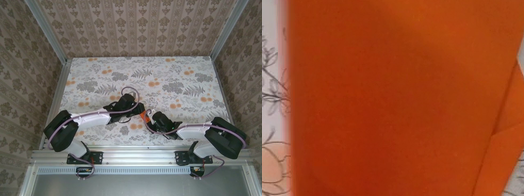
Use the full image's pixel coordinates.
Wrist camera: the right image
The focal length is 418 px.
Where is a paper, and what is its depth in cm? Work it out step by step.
Pixel: (414, 94)
Endpoints: (291, 157), (519, 157)
Size in pixels = 519 - 291 = 228 px
Real size ≈ 6.1 cm
Depth = focal length * real size / size in pixels = 418 * 6.1 / 228 = 11.2 cm
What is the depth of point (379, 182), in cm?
10.9
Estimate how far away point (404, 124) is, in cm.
11.3
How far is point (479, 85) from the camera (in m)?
0.114
